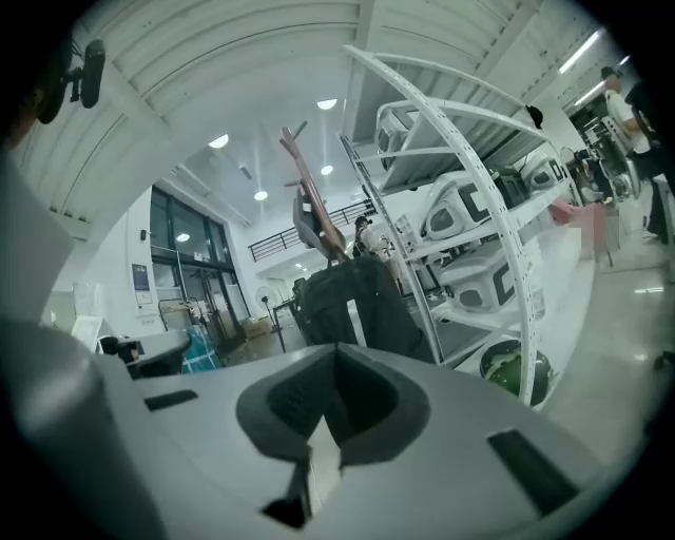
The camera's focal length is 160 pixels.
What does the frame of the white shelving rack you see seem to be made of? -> It seems to be made of white-painted metal.
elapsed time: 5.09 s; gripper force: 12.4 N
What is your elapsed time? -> 5.09 s
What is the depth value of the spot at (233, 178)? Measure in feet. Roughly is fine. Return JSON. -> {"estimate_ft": 13}
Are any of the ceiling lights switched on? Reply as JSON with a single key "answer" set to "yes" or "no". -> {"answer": "yes"}
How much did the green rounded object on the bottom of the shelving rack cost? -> I can't tell its price from the photo.
